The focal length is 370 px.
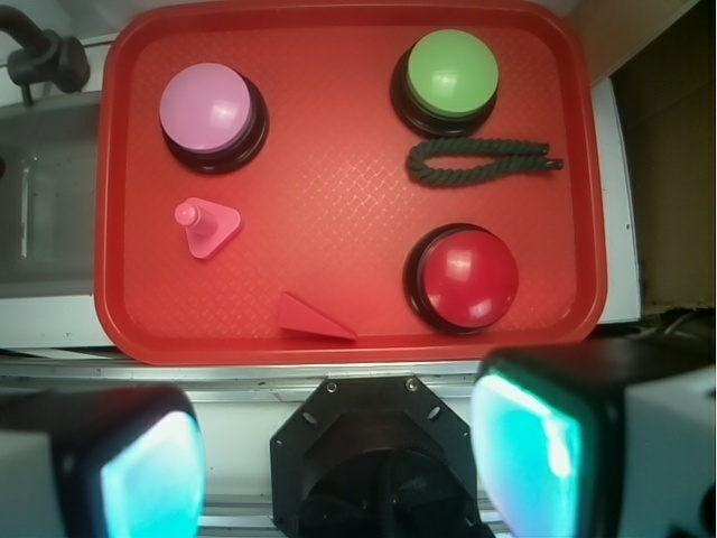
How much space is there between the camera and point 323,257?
30.1 centimetres

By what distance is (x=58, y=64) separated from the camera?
0.901 ft

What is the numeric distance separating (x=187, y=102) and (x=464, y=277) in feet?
0.801

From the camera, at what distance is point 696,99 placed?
25.4 cm

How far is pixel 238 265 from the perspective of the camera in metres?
0.300

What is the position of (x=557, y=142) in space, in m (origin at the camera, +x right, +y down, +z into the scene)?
(0.187, -0.113, 0.308)

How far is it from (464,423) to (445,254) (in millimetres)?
127

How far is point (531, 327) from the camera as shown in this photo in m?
0.303

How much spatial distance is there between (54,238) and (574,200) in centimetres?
44.6

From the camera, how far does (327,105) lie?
306 mm

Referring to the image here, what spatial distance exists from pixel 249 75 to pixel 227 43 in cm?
3.7

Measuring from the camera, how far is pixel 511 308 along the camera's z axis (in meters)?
0.302

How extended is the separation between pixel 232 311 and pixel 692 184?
38.7 cm

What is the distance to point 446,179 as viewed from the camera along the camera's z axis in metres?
0.294

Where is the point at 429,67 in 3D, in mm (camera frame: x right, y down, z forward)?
(69, -160, 279)

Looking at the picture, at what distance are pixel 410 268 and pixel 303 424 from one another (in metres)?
0.142

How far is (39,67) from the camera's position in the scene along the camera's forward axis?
270 mm

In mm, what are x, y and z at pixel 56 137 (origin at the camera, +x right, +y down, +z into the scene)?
(-251, -121, 305)
